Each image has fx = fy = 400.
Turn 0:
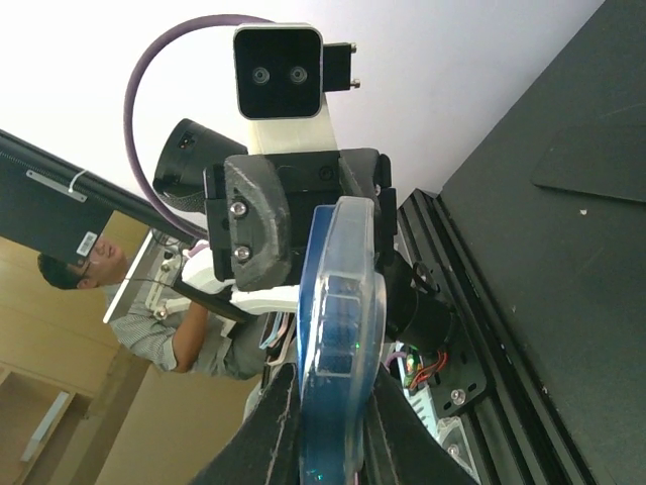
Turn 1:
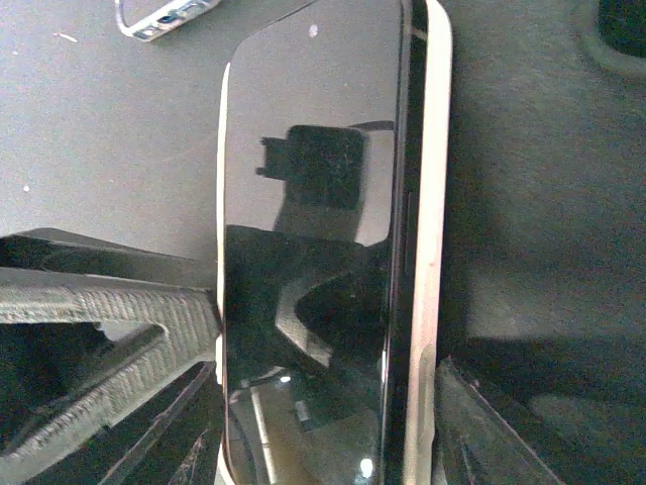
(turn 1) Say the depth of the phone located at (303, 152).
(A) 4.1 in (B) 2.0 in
(A) 4.1 in
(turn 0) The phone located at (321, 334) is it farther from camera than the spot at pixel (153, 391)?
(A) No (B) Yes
(A) No
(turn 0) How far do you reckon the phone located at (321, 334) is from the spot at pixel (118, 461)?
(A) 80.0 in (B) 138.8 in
(B) 138.8 in
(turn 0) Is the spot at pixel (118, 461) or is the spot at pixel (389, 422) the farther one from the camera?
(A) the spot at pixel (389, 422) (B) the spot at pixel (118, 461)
(B) the spot at pixel (118, 461)
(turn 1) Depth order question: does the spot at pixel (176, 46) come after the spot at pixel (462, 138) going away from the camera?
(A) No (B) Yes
(B) Yes
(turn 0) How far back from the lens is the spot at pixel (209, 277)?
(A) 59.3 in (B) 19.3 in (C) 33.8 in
(B) 19.3 in
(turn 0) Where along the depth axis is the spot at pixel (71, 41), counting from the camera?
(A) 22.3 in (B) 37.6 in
(A) 22.3 in
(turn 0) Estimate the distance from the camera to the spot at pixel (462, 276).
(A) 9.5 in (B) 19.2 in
(B) 19.2 in
